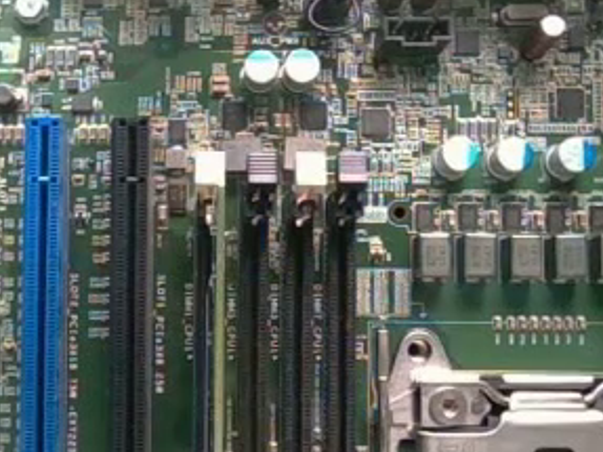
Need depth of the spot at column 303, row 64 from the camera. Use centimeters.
about 19.6 cm
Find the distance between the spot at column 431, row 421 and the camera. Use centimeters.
about 19.3 cm
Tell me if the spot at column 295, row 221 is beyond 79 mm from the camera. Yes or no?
yes
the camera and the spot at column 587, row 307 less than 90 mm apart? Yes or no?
no
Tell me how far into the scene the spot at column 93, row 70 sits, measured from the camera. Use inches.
about 7.9 in
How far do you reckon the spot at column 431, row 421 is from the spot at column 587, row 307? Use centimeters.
about 4.6 cm
